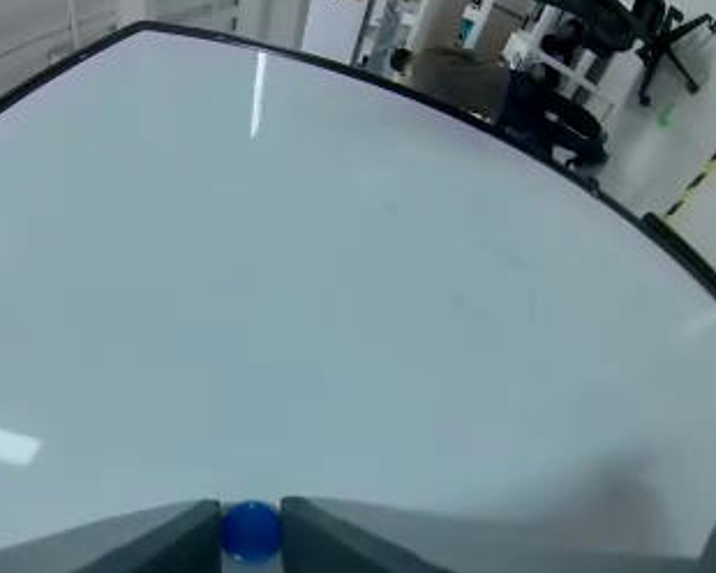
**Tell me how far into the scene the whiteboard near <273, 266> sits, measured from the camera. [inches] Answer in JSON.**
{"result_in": 7.2}

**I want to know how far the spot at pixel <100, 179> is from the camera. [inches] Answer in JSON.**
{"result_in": 7.0}

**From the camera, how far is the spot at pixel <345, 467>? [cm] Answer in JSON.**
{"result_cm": 13.8}

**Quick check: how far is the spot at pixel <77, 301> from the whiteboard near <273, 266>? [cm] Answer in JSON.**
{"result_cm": 10.4}

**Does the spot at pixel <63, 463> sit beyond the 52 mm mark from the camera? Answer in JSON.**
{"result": true}

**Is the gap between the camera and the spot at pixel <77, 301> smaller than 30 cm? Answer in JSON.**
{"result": true}

